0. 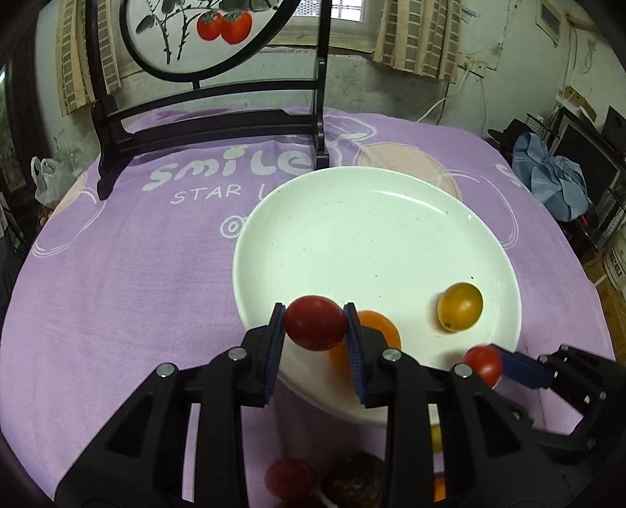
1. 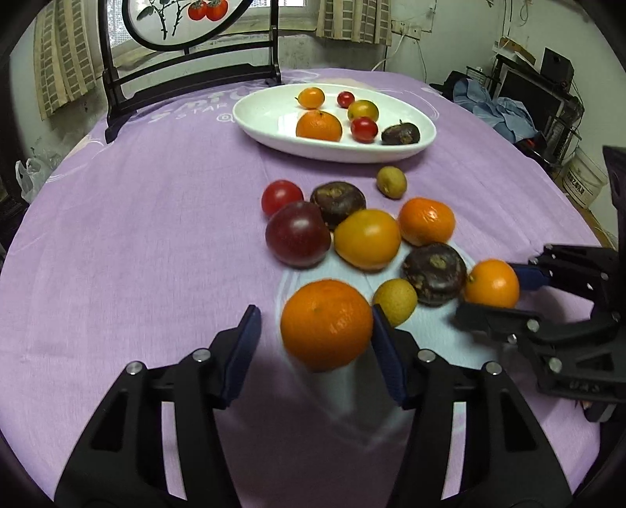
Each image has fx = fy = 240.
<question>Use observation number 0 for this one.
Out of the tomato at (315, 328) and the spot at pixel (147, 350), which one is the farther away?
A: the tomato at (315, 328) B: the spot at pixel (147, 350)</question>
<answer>B</answer>
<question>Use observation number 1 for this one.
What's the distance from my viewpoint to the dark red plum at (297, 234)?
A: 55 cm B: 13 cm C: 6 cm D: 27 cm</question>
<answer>B</answer>
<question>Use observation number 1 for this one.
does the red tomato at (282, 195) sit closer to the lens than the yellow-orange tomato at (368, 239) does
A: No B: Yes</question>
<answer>A</answer>
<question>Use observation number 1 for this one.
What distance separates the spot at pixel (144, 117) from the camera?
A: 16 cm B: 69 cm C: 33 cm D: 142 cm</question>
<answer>C</answer>
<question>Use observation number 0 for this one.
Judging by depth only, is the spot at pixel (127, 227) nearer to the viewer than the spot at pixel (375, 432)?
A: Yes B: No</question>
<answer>B</answer>
